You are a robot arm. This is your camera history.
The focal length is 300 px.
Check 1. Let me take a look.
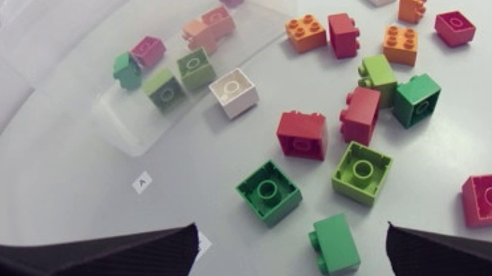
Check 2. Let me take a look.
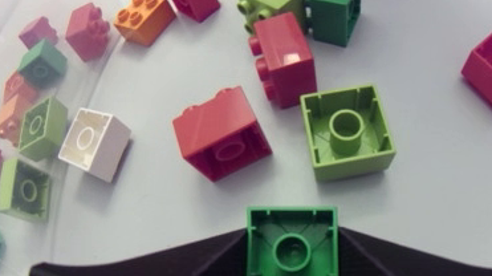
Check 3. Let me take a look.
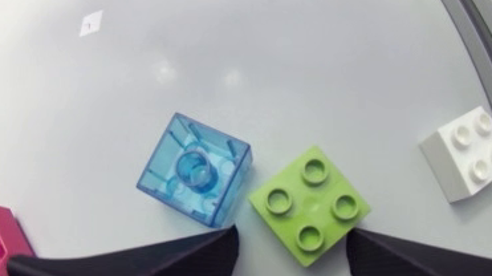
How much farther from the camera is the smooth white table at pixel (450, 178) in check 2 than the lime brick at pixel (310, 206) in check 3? 2.1 cm
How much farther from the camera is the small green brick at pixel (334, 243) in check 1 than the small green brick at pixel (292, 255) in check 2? 6.3 cm
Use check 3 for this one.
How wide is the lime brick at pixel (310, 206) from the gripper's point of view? 3.0 cm
